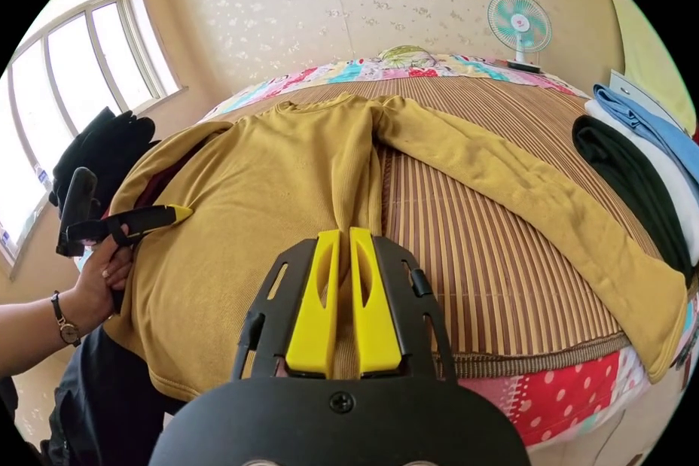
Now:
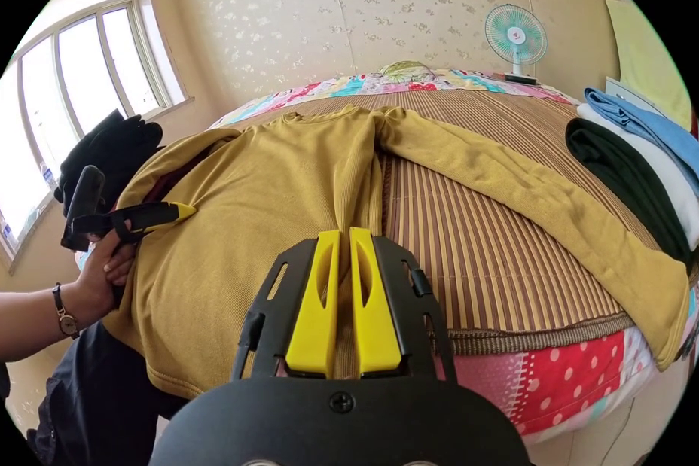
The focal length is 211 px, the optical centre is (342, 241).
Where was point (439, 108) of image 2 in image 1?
[440, 96]
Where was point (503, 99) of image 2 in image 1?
[507, 88]
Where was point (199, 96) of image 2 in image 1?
[192, 85]
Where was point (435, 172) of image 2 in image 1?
[434, 168]
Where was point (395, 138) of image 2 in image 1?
[393, 130]
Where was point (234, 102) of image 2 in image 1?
[229, 90]
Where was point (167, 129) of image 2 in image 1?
[160, 121]
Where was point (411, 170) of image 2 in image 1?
[410, 165]
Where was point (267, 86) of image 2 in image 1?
[263, 73]
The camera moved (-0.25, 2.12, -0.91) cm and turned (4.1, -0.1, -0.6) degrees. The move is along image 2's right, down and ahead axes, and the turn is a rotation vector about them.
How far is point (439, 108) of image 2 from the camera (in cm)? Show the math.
In image 1: (440, 96)
Lens distortion: too large to triangulate
Depth by eye ≈ 44.1 cm
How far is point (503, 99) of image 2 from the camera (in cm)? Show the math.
In image 1: (507, 88)
Lens distortion: too large to triangulate
Depth by eye ≈ 47.2 cm
